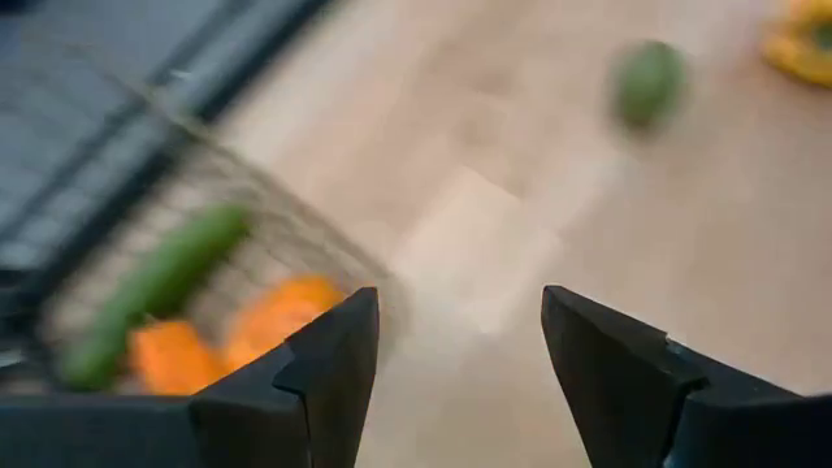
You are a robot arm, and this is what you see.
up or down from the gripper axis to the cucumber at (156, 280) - down
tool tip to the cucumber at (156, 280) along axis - 16.9 centimeters
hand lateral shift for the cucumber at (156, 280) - left: 19.6 centimeters
